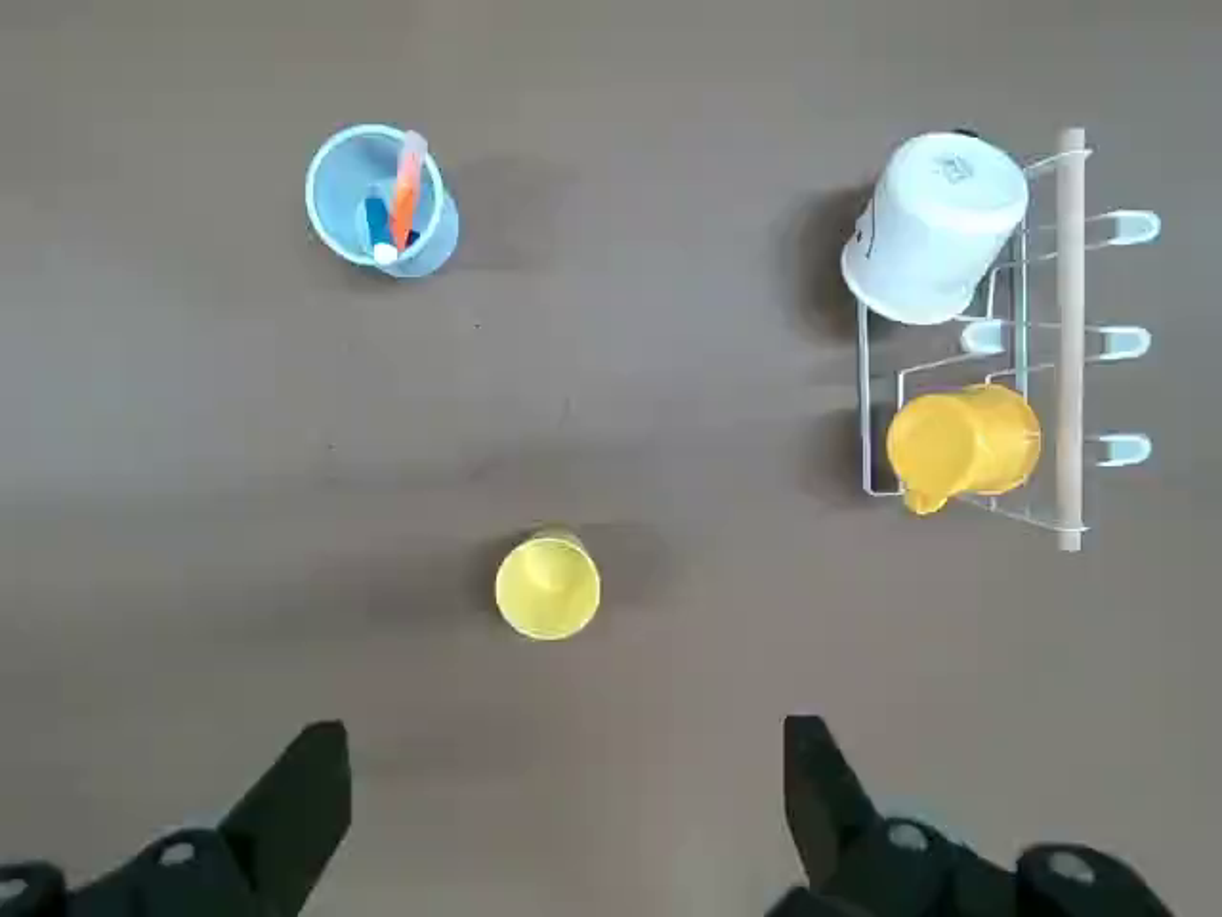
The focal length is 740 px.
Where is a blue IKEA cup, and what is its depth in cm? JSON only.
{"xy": [354, 167], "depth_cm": 51.1}
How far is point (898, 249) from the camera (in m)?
0.464
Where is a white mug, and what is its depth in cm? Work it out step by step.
Pixel: (948, 201)
Edge pixels: (873, 193), (992, 262)
Size in pixels = sqrt((992 - 873)^2 + (262 - 193)^2) = 138 px
Actual size: about 8.6 cm
Depth = focal length * actual size / size in pixels = 740 * 8.6 / 138 = 46.1 cm
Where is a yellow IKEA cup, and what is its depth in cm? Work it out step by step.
Pixel: (969, 440)
Edge pixels: (892, 463), (1037, 423)
Size in pixels = sqrt((1037 - 892)^2 + (463 - 423)^2) = 150 px
Actual size: about 9.8 cm
Depth = focal length * actual size / size in pixels = 740 * 9.8 / 150 = 48.3 cm
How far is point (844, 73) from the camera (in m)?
0.574
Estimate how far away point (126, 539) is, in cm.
61.0
